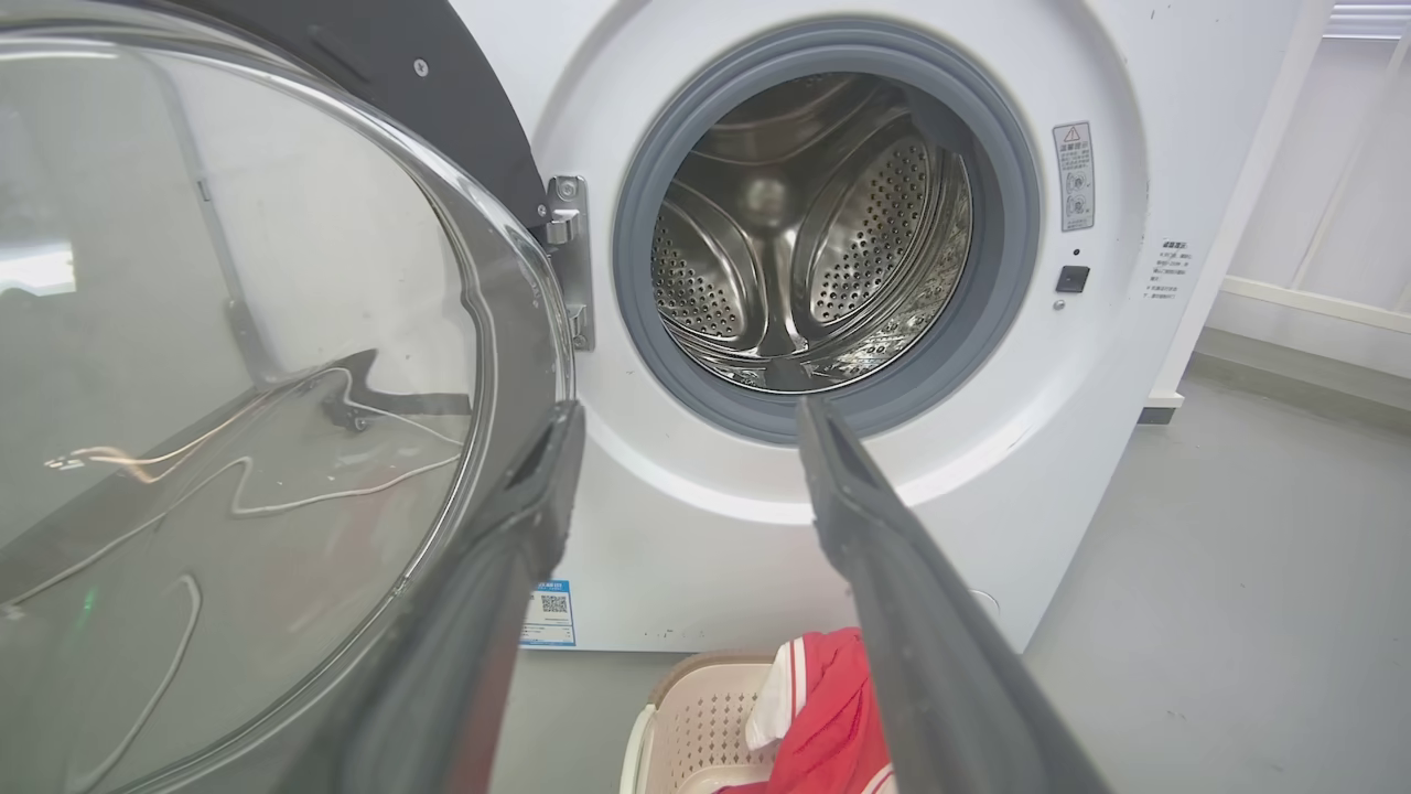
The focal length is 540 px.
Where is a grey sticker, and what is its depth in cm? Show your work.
Position in the image: (1070, 133)
Edge pixels: (1070, 123), (1080, 229)
Size in pixels = √((1080 − 1070)² + (229 − 123)²) = 106 px
Actual size ≈ 8.1 cm
Distance from the camera = focal length × actual size ÷ size in pixels = 540 × 8.1 ÷ 106 = 41.3 cm
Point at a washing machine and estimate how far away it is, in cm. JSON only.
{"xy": [394, 222], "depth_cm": 24.6}
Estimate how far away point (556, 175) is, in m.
0.406
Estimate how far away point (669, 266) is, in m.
0.800
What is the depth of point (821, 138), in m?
0.684
